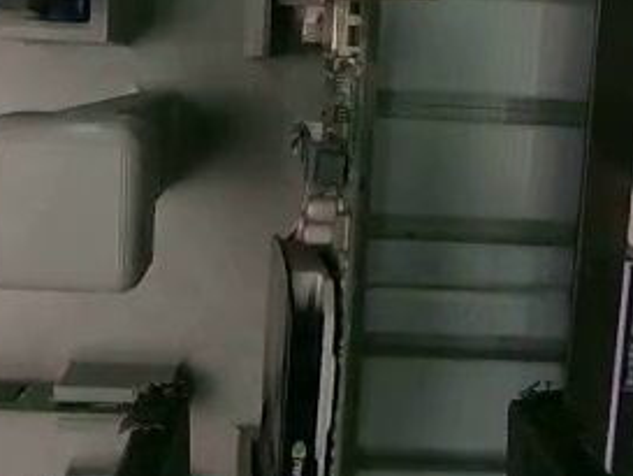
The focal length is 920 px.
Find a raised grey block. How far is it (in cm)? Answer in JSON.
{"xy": [56, 200], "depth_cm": 15.0}
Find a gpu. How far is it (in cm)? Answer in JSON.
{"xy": [304, 393], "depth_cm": 22.2}
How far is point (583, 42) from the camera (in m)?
0.294
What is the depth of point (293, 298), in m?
0.223
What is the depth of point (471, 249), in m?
0.302
